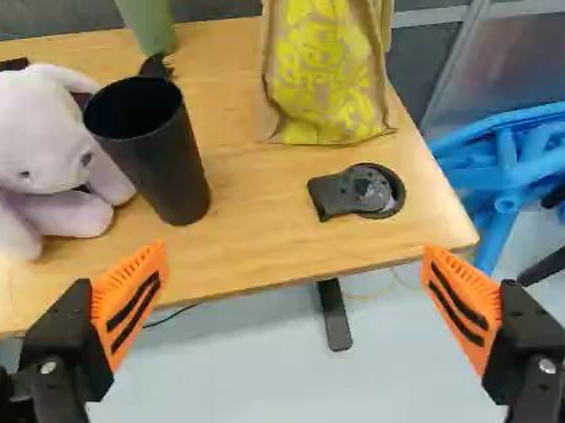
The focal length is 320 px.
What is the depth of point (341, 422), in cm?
85.8
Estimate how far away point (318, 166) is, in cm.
46.3
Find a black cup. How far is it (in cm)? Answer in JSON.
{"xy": [138, 118], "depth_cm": 34.3}
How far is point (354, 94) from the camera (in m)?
0.425
